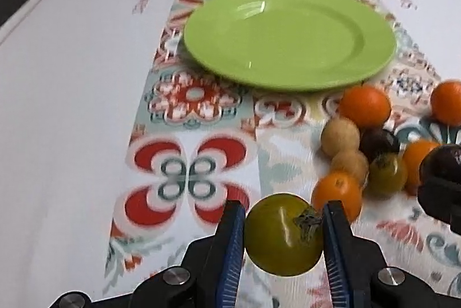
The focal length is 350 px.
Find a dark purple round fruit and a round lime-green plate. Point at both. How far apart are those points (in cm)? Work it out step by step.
Dark purple round fruit: pixel (447, 162), depth ≈ 14.6 cm
Round lime-green plate: pixel (282, 37), depth ≈ 37.0 cm
Difference in the image plane ≈ 13.1 cm
Depth difference = 37.0 - 14.6 = 22.4 cm
Total distance = √(difference in the image plane² + depth difference²) = √(13.1² + 22.4²) = 25.9 cm
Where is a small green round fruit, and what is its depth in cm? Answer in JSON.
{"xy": [282, 237], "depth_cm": 10.9}
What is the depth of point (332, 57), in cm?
34.6
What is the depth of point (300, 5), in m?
0.421
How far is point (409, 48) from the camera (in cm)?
38.0
